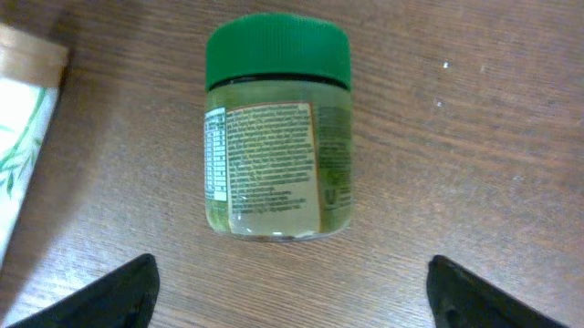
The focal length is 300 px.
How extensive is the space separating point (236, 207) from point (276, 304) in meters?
0.094

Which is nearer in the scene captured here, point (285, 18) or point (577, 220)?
point (285, 18)

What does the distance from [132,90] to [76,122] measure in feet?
0.146

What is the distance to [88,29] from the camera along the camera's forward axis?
0.189 metres

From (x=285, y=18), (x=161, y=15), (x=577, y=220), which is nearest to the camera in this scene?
(x=285, y=18)

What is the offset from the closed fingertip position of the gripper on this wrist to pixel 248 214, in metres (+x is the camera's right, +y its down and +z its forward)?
(-0.015, -0.016, 0.013)

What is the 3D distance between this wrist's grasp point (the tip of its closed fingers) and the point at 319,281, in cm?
8.4

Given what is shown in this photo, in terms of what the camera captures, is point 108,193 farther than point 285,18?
Yes

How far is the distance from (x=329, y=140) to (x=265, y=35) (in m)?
0.045

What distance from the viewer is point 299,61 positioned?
108mm

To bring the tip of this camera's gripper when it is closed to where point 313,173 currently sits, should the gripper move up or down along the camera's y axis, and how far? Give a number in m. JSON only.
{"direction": "up", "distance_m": 0.031}

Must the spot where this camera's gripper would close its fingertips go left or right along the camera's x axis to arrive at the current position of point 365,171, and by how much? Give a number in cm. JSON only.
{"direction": "right", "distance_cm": 4.3}

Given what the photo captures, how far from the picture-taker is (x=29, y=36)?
156mm

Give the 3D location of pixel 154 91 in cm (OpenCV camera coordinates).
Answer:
(-8.4, -4.4, 18.3)

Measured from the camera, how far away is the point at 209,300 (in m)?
0.179

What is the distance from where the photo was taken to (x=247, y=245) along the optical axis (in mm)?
176

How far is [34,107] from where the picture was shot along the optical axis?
16.8cm

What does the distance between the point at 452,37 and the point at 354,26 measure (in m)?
0.053

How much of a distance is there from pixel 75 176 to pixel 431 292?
0.210 meters

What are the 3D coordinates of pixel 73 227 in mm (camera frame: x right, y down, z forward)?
(-140, 42, 191)

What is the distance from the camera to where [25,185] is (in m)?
0.186

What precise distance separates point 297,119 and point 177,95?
10.6cm

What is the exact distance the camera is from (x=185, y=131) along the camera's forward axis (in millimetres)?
180

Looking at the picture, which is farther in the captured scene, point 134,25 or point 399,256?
point 134,25

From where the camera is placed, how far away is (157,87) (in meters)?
0.183

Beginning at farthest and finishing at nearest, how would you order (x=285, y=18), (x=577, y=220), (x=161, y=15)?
(x=161, y=15)
(x=577, y=220)
(x=285, y=18)

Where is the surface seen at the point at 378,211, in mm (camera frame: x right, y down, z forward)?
(50, 27, 166)
